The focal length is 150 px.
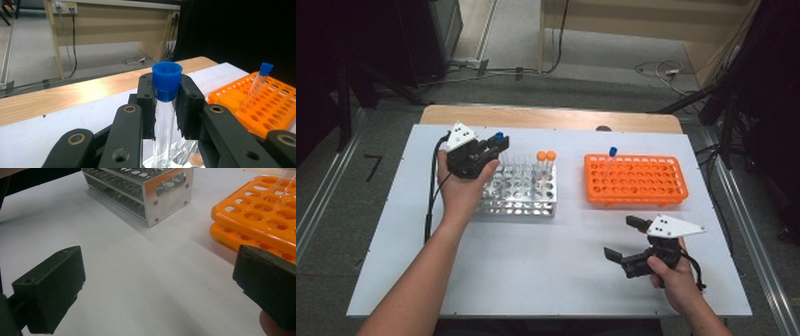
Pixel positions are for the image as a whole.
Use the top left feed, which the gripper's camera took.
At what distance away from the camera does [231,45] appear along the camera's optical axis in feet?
3.79

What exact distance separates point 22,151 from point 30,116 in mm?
89

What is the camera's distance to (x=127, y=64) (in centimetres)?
192.2

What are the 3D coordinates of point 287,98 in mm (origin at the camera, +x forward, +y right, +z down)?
(327, 303, 32)

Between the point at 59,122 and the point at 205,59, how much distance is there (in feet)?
1.85

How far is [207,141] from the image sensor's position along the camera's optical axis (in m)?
0.07

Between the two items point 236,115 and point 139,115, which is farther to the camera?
point 236,115

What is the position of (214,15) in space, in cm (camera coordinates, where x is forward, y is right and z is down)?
(124.5, 54.7, -56.3)

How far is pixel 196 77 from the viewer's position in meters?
0.45

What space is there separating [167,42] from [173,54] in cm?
37.4

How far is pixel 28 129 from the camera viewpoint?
23.1cm

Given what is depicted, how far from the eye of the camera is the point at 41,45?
2.04 metres

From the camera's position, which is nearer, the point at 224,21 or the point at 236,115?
the point at 236,115

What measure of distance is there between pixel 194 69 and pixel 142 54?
176.8 cm

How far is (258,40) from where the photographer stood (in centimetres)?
99.8

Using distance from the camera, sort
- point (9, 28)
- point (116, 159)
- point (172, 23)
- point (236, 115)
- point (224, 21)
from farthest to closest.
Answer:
point (9, 28) → point (172, 23) → point (224, 21) → point (236, 115) → point (116, 159)

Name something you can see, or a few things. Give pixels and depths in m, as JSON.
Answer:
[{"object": "wooden desk", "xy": [115, 21], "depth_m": 1.452}]

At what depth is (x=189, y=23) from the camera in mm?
1349
